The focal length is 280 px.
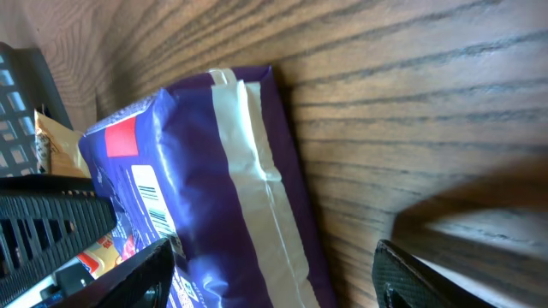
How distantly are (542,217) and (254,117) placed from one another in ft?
0.263

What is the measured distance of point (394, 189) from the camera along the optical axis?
0.093m

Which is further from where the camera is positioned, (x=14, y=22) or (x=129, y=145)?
(x=14, y=22)

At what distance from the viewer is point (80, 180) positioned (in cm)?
20.6

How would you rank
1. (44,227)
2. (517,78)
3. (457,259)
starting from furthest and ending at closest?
(44,227), (457,259), (517,78)

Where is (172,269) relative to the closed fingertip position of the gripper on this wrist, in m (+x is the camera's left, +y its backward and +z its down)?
(0.034, 0.000, 0.005)

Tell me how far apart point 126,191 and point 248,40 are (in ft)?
0.263

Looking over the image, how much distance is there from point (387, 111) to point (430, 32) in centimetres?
2.4

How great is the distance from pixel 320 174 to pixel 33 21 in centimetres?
48.5

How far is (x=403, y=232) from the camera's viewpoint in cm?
9.5

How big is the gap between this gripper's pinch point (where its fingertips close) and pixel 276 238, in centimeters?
0.6

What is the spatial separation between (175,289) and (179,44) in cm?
12.2

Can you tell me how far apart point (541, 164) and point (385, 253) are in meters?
0.045

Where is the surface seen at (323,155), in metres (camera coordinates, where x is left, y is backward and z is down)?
(-0.020, -0.109, 0.001)

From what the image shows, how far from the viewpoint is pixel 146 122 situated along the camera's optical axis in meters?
0.082

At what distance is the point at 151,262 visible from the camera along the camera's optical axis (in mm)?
79

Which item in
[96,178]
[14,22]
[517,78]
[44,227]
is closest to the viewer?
[517,78]

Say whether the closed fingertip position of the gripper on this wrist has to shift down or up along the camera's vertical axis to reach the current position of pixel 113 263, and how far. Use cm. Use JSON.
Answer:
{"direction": "down", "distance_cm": 7.6}

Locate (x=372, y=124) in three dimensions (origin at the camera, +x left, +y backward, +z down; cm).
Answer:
(-3.3, -9.0, -0.9)

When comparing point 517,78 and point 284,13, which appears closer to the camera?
point 517,78

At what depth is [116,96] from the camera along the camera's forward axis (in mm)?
249

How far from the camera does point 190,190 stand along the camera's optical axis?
8.2 centimetres

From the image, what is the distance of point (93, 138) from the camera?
0.439 ft

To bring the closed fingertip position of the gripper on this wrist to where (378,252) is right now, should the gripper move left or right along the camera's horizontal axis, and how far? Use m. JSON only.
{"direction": "right", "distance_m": 0.035}

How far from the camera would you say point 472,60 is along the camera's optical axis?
2.63 inches

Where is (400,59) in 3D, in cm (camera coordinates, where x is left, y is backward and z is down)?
(-3.6, -7.8, -2.6)

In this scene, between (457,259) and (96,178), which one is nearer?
(457,259)
